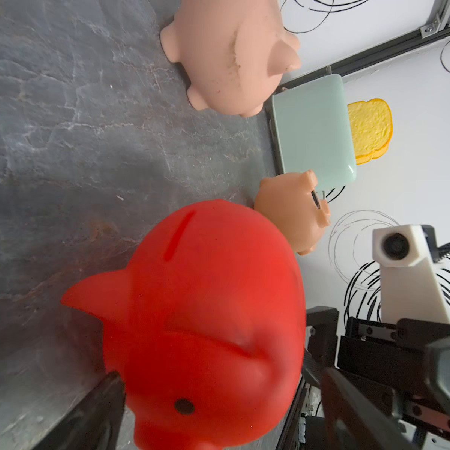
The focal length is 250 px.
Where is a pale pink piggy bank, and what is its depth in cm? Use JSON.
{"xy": [229, 41], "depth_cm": 20.9}
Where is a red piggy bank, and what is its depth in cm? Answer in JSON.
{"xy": [202, 310], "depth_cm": 9.5}
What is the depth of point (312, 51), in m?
0.674
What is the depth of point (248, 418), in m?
0.095
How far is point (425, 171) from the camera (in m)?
0.637
